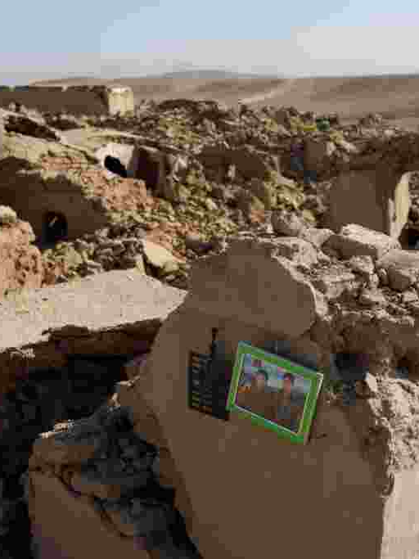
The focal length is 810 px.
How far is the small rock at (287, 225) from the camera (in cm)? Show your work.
Opposite edges: (271, 225), (305, 225)
Real size ≈ 17.4 cm
Size in pixels = 305 − 271 = 34 px
Distance from the camera = focal length × real size / size in pixels = 810 × 17.4 / 34 = 414.5 cm
